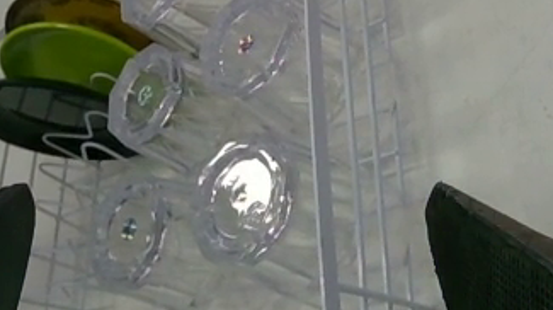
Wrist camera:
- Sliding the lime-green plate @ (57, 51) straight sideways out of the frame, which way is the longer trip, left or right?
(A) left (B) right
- B
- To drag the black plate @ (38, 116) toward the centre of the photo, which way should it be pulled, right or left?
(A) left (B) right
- B
